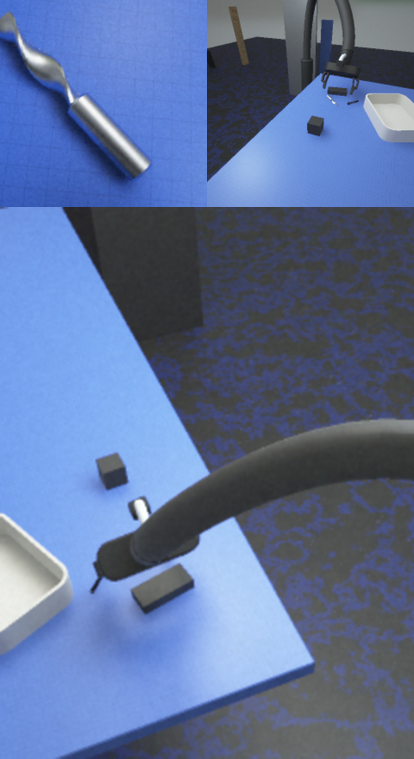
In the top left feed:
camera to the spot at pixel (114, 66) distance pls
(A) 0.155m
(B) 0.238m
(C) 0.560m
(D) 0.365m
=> A
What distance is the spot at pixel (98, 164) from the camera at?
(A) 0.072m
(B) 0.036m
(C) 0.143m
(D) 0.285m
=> C
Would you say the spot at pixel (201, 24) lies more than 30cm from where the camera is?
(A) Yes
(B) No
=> B
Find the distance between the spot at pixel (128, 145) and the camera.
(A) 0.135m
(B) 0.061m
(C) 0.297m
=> A
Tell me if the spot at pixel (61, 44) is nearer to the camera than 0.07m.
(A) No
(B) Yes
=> A
